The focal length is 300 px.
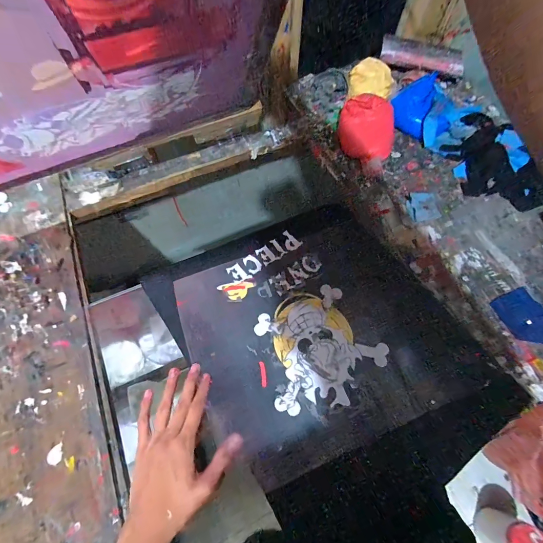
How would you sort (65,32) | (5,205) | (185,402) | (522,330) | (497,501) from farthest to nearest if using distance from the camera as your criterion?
(497,501) → (5,205) → (522,330) → (185,402) → (65,32)

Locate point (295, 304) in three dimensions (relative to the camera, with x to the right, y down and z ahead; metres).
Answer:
(0.038, 0.051, 0.462)

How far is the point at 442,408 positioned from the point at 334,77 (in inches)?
25.39

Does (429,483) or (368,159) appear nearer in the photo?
(429,483)

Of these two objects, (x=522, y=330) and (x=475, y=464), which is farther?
(x=475, y=464)

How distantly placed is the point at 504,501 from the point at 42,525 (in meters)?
1.035

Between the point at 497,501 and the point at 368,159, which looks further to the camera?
the point at 497,501

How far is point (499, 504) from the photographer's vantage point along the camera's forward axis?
31.09 inches

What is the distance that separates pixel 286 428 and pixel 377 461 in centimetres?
12.5

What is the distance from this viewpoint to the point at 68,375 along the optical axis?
41.9cm

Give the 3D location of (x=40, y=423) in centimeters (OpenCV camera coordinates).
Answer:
(-30.9, 20.3, 39.7)

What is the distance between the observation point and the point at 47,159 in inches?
16.67

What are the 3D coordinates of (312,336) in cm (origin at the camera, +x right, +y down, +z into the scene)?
(6.1, 9.7, 44.1)

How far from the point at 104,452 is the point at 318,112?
702 mm

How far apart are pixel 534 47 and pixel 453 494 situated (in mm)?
1057

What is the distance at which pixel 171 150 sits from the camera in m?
0.573

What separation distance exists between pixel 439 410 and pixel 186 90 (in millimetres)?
550

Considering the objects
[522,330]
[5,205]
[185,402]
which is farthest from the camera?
[5,205]

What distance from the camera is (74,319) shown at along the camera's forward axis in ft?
1.495

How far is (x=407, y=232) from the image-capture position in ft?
1.705

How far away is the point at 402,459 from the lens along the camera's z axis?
0.387 metres

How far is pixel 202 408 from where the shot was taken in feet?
1.265

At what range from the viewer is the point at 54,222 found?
0.524 metres
